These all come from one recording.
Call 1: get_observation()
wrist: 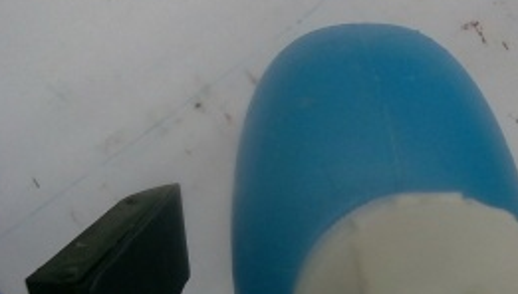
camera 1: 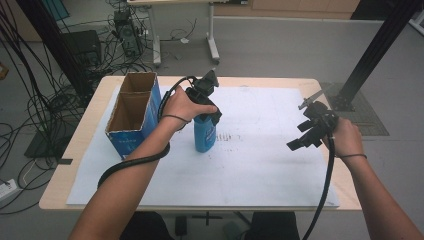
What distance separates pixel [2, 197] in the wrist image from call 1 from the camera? 24.5 cm.
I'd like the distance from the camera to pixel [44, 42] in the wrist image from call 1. 24.7 cm.
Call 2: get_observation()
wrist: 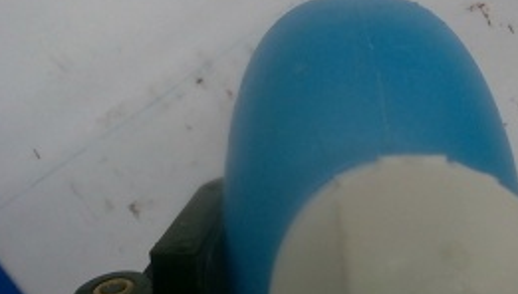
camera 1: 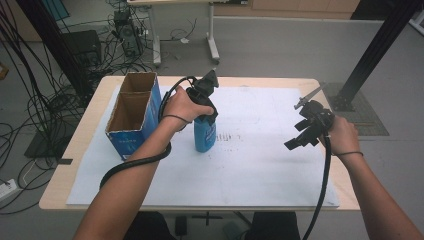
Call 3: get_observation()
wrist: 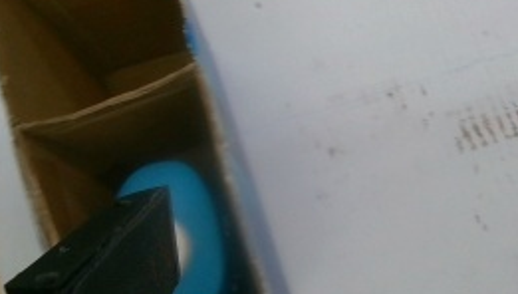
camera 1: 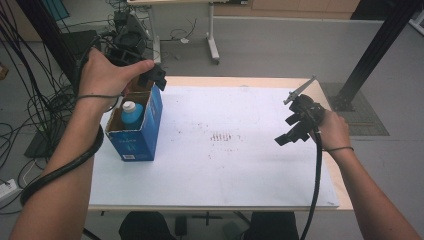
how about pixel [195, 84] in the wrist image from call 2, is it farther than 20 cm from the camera Yes.
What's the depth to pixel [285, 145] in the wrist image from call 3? 38.9 cm.
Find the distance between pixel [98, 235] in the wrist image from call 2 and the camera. 24.2 cm.
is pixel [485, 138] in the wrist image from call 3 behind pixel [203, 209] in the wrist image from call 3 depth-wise Yes.
